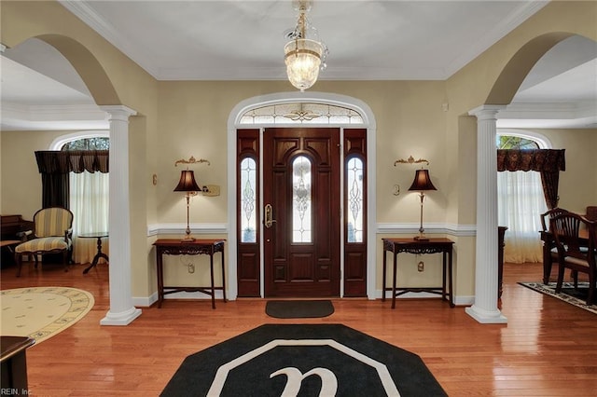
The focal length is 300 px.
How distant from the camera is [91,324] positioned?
11.1 ft

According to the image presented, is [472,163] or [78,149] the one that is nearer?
[472,163]

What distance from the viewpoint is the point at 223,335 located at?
10.3 ft

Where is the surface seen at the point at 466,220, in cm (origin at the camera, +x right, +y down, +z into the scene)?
(220, 29, 393)

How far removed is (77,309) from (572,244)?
22.0 feet

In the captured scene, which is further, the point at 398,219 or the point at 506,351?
the point at 398,219

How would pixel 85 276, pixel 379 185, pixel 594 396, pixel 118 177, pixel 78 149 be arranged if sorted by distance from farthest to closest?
pixel 78 149 → pixel 85 276 → pixel 379 185 → pixel 118 177 → pixel 594 396

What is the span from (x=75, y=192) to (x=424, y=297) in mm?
6810

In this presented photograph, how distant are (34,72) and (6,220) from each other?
3.54m

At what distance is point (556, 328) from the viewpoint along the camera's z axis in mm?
3281

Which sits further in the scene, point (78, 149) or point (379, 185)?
point (78, 149)

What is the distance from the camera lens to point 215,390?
2264 millimetres

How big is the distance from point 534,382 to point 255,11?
3921 millimetres

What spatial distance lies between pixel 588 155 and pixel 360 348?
21.8ft

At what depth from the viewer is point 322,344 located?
2.94m

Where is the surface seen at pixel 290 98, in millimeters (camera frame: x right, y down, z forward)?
(-110, -1396, 4180)

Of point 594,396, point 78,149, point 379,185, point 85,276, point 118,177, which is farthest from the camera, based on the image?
point 78,149

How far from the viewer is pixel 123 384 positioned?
236 cm

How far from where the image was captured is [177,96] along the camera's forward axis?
413 cm

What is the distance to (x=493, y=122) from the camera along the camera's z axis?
3520mm

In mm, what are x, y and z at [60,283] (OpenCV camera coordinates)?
(-3863, 1384, 4867)

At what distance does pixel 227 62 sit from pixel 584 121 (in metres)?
6.52

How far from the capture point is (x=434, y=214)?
419 cm
